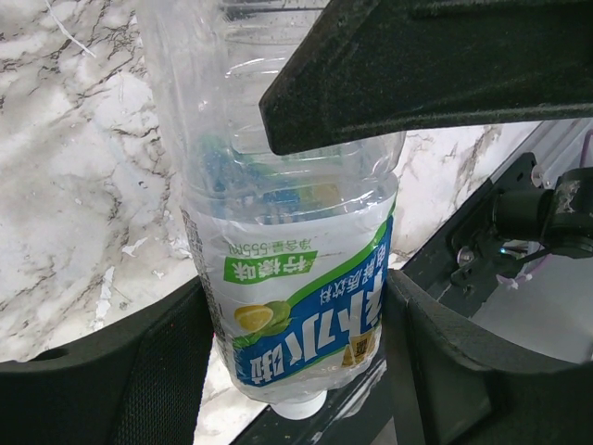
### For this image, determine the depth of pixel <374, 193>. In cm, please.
around 10.8 centimeters

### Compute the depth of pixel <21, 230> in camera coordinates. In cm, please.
around 24.8 centimeters

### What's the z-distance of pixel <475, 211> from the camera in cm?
around 46.4 centimeters

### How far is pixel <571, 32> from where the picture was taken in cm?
around 7.7 centimeters

